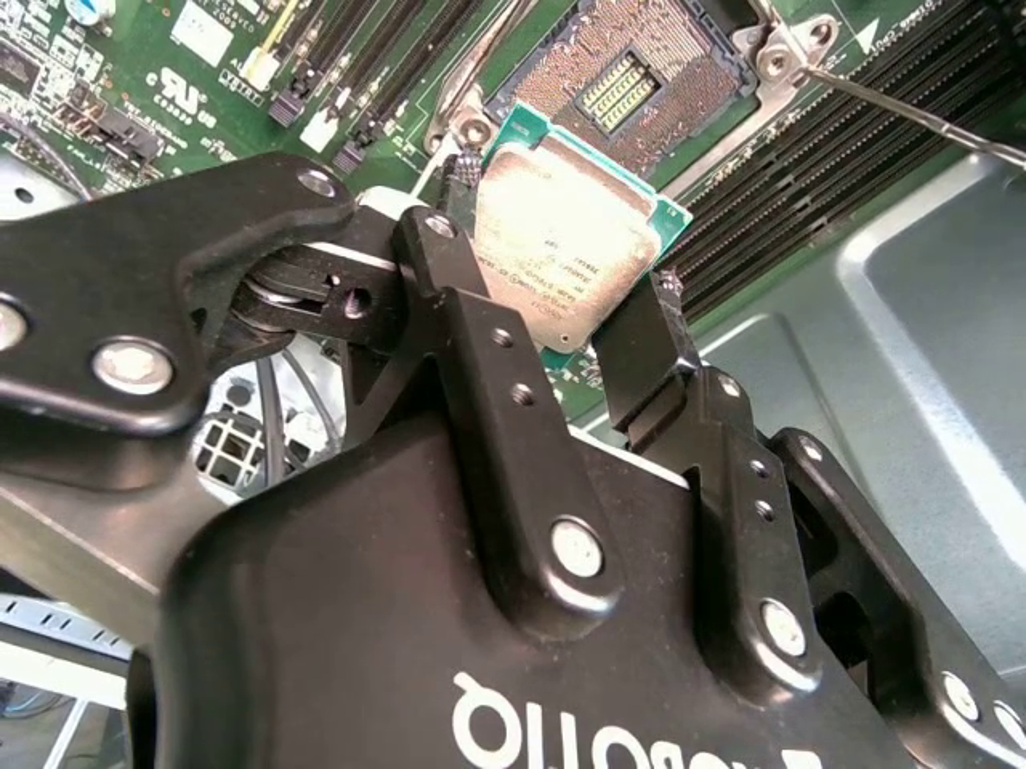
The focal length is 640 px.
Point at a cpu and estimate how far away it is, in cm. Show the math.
Location: (569, 223)
Endpoints: (478, 194), (626, 294)
Span in pixels = √((626 - 478)² + (294 - 194)²) = 179 px
True span ≈ 4.1 cm
Depth = focal length × true span / span in pixels = 640 × 4.1 / 179 = 14.7 cm
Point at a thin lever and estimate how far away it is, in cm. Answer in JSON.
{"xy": [917, 116], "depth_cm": 13.6}
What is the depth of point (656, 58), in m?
0.171
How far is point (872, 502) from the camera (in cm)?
16.0
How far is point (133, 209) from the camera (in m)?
0.079
